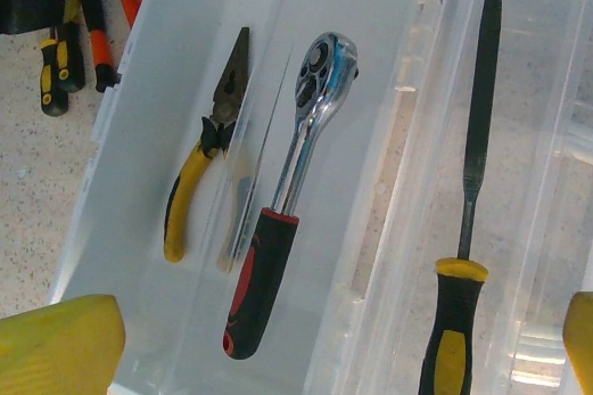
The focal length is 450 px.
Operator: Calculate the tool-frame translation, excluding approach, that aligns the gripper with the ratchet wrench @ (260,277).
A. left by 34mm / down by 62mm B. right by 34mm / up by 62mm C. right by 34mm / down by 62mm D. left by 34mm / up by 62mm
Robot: A. left by 34mm / down by 62mm
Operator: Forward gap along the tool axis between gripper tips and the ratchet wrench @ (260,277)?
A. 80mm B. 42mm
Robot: A. 80mm
